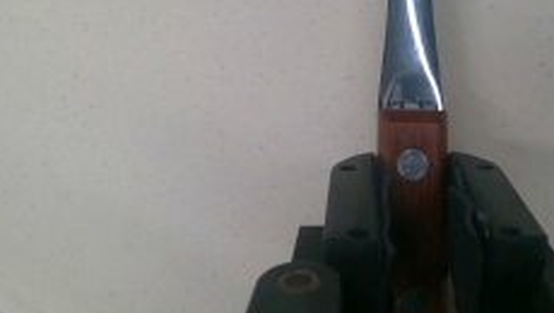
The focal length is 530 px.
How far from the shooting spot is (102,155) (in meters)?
0.152

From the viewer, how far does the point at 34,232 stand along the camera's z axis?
16.4 centimetres

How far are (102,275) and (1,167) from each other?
44 mm

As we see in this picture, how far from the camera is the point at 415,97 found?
0.090 m

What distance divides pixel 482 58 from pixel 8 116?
0.131 m

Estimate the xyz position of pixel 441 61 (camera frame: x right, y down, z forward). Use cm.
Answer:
(3.6, -2.1, 11.1)

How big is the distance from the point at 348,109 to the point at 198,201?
0.047m

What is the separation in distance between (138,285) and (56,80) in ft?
0.198

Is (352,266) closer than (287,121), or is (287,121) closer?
(352,266)

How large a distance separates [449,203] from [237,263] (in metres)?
0.068

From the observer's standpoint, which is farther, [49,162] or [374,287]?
[49,162]

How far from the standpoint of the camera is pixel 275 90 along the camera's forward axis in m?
0.130

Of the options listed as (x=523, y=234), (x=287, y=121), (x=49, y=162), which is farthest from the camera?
(x=49, y=162)

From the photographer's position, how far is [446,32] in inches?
4.35

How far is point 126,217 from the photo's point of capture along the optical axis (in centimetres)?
15.1

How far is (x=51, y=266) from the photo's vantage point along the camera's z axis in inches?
6.42

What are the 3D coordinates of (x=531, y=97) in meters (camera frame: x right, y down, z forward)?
(0.055, -0.013, 0.106)

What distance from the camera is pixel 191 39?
0.450ft

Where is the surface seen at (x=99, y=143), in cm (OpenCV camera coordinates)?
(-4.7, -0.3, 15.2)

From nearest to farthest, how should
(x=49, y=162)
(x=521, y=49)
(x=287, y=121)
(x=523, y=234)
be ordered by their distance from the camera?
(x=523, y=234), (x=521, y=49), (x=287, y=121), (x=49, y=162)

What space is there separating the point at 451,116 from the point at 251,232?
0.191 feet

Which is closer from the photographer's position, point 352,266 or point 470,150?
point 352,266

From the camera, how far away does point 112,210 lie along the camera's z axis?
153mm
